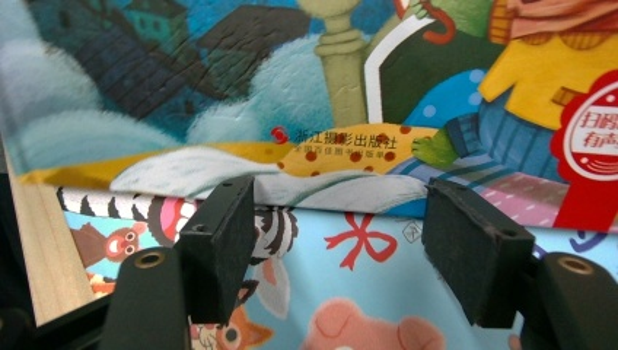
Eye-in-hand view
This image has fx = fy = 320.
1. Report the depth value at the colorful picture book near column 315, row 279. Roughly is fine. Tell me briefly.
10 cm from the camera.
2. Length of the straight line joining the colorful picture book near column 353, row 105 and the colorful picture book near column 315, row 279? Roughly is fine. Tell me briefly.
approx 6 cm
